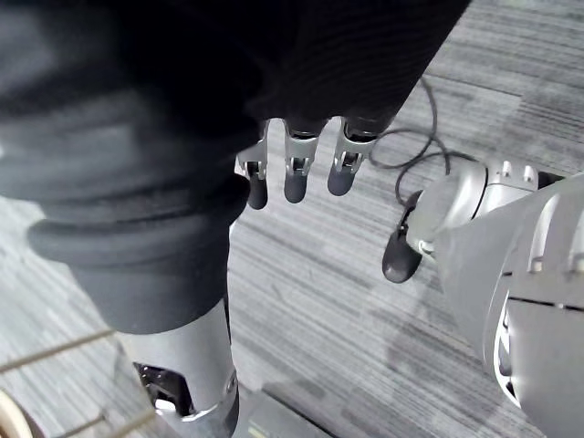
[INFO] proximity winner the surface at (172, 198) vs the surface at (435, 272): the surface at (172, 198)
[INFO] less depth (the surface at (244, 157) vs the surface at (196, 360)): the surface at (196, 360)
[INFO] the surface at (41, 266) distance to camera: 1.07 meters
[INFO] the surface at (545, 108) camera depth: 0.47 meters
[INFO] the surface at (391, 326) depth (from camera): 0.58 meters
